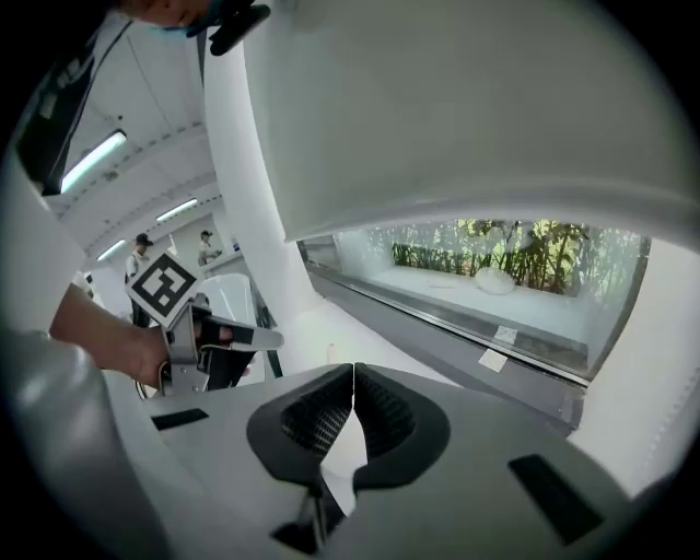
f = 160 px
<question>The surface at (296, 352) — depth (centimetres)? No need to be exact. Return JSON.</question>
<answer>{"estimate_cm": 47}</answer>
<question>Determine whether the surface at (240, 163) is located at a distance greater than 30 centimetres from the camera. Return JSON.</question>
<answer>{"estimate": true}</answer>
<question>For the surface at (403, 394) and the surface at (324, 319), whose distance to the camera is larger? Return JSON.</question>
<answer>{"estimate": "surface at (324, 319)"}</answer>
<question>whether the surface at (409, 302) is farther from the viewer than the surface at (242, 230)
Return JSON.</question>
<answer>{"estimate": false}</answer>
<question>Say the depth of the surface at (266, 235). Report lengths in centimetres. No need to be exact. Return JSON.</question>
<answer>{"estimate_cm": 60}</answer>
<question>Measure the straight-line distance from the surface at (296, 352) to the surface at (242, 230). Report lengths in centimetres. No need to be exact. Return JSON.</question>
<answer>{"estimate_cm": 49}</answer>
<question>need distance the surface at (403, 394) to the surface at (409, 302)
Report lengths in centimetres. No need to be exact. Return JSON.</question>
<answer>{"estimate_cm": 42}</answer>
